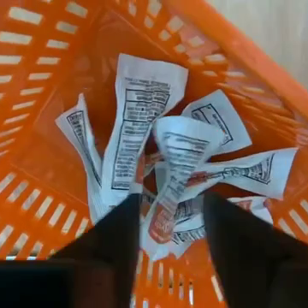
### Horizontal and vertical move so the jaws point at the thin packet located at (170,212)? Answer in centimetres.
Needs 0.1 centimeters right and 0.8 centimeters down to point at the thin packet located at (170,212).

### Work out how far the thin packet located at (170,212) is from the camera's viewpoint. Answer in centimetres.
Roughly 11.7 centimeters.

